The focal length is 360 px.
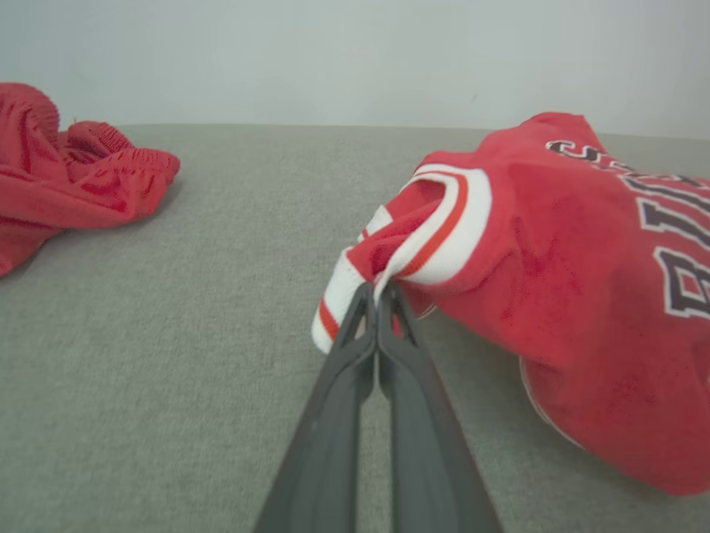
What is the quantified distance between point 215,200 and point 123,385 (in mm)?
149

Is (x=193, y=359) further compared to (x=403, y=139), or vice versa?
(x=403, y=139)

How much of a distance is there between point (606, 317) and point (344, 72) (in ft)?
1.770

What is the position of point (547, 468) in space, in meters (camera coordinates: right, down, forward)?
(0.084, 0.089, 0.145)

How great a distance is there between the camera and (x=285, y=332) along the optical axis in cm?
18.9

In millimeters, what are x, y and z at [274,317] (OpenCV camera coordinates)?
(-43, 28, 195)

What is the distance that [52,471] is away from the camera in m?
0.141

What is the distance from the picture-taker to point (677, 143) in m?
0.456

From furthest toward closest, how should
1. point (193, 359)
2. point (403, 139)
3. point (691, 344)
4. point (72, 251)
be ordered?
1. point (403, 139)
2. point (72, 251)
3. point (193, 359)
4. point (691, 344)

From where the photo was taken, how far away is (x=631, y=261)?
0.408 feet

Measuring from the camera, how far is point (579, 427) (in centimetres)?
13.3

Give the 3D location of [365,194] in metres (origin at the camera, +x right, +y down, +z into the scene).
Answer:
(0.009, -0.057, 0.284)

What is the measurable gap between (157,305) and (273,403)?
90 millimetres

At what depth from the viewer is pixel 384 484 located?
0.140m

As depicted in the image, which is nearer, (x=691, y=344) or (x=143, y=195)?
(x=691, y=344)

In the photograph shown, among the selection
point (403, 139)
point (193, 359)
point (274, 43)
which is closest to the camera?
point (193, 359)

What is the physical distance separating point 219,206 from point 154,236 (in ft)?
0.161

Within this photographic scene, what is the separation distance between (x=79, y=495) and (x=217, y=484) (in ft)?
0.177

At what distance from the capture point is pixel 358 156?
34.0 cm

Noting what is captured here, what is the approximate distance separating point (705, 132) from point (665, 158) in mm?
436

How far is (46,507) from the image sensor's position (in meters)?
0.133

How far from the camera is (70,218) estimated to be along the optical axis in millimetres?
218
